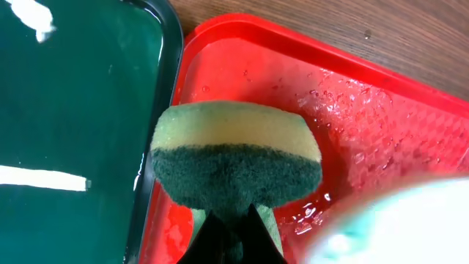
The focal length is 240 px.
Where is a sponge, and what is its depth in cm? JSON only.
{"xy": [237, 154], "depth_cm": 7.8}
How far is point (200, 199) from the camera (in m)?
0.083
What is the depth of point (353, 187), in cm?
27.1
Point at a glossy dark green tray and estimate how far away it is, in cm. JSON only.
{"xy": [89, 75], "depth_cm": 14.8}
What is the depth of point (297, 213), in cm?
25.9
